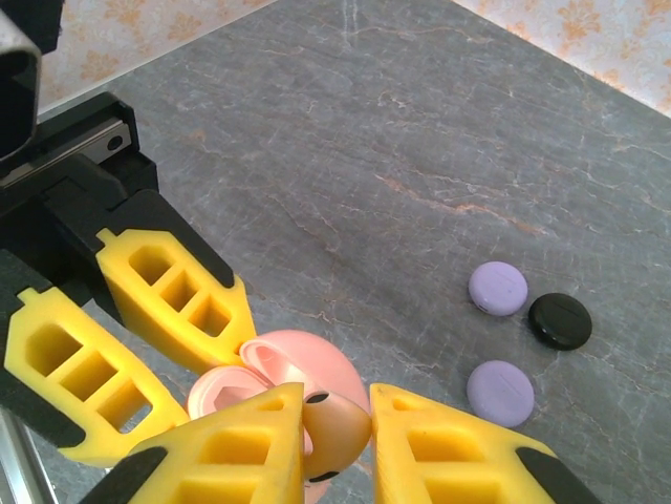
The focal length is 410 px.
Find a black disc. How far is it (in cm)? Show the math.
Position in the image: (560, 320)
Endpoints: (545, 344), (575, 299)
Apparent size = sqrt((575 - 545)^2 + (344 - 299)^2) = 54 px
Physical size: about 4.7 cm
Distance from the camera = focal length * physical size / apparent size = 410 * 4.7 / 54 = 35.7 cm
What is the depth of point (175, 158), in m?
0.47
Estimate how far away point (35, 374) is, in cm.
9.5
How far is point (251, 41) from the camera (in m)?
0.58
